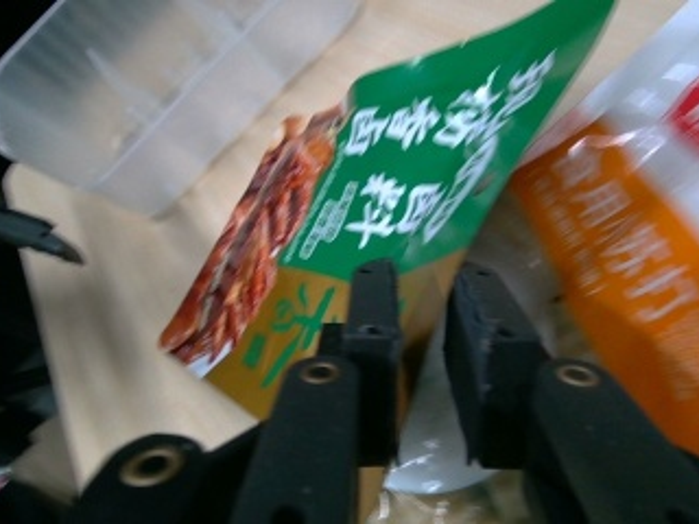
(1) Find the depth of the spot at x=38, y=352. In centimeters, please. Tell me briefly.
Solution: The spot at x=38, y=352 is at a depth of 120 cm.
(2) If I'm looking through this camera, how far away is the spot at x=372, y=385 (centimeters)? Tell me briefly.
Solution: The spot at x=372, y=385 has a depth from the camera of 7 cm.
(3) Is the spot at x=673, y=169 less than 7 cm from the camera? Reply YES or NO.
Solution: NO
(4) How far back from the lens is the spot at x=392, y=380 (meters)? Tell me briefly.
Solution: The distance from the camera to the spot at x=392, y=380 is 0.07 m.
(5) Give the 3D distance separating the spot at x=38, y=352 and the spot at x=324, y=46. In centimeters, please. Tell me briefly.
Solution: As the crow flies, the spot at x=38, y=352 to the spot at x=324, y=46 is 121 cm.
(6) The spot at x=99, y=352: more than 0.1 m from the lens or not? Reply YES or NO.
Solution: YES
